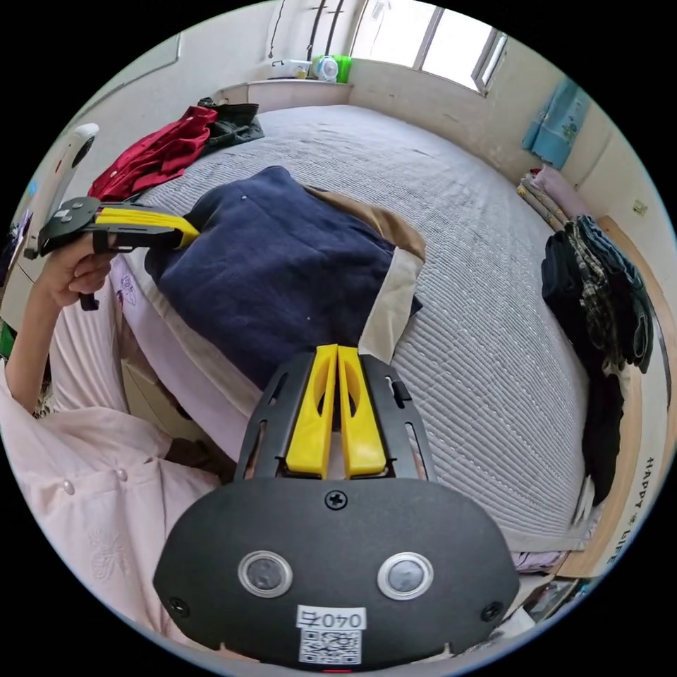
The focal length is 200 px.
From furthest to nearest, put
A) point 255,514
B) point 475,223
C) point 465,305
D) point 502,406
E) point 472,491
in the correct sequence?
point 475,223
point 465,305
point 502,406
point 472,491
point 255,514

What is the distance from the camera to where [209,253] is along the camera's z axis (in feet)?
0.506

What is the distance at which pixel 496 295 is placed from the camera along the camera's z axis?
0.264 m

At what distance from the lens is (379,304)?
172 millimetres

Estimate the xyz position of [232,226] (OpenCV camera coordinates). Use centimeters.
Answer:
(-10.8, -12.2, 16.5)

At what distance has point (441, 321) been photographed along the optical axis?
215 millimetres

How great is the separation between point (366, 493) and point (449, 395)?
18.3cm

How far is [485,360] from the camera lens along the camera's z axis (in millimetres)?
209

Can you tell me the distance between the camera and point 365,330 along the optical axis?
16.9 cm

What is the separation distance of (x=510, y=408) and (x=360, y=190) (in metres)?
0.428

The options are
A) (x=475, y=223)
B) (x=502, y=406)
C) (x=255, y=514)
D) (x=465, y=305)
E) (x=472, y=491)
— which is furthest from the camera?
(x=475, y=223)

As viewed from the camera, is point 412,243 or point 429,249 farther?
point 429,249

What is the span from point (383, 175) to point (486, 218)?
0.307 meters

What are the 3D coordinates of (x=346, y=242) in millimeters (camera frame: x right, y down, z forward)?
(8, -98, 173)

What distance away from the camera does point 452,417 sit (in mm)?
182

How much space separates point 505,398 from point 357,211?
29.3 cm

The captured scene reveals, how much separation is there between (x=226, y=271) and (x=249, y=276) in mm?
25

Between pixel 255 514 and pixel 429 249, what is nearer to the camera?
pixel 255 514

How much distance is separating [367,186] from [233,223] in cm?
28.9

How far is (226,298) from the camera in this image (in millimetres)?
147

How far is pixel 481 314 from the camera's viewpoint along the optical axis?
23.8cm

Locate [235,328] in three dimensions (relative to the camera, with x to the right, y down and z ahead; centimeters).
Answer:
(-8.1, -1.4, 14.5)
